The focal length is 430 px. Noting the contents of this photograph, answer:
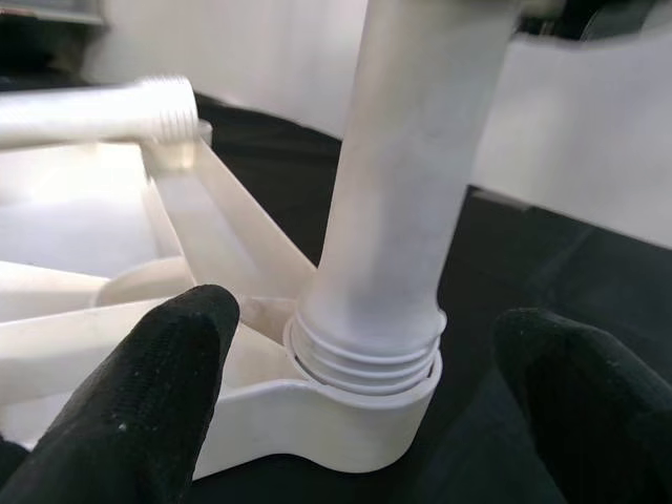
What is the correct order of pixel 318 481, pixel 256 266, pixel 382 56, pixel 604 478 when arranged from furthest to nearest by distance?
1. pixel 256 266
2. pixel 318 481
3. pixel 382 56
4. pixel 604 478

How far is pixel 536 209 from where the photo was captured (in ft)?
1.459

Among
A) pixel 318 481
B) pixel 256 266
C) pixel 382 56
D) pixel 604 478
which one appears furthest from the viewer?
pixel 256 266

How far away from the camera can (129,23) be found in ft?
2.637

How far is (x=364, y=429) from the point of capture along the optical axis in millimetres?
146

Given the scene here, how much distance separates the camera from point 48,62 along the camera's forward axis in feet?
2.757

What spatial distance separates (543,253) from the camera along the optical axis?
36.1 centimetres

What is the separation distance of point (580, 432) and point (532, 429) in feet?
0.040

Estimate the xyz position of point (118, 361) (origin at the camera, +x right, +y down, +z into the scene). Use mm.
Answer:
(-34, 16, 66)

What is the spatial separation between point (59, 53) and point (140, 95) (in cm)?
71.3

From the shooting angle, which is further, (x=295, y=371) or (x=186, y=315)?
(x=295, y=371)

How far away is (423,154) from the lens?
11.5cm

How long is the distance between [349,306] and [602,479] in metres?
0.082

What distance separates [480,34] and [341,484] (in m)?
0.149

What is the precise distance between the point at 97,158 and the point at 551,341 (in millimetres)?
329

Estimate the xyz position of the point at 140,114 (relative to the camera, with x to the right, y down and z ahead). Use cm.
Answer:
(-15.3, -11.0, 32.7)

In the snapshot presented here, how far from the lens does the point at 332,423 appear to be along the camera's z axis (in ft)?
0.479

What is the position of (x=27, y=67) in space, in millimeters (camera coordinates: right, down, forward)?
(-599, -369, 819)

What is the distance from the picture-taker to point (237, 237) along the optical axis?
0.961 feet

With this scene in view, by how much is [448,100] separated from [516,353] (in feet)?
0.212

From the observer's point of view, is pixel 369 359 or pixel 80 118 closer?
pixel 369 359

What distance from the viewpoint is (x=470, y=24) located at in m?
0.101
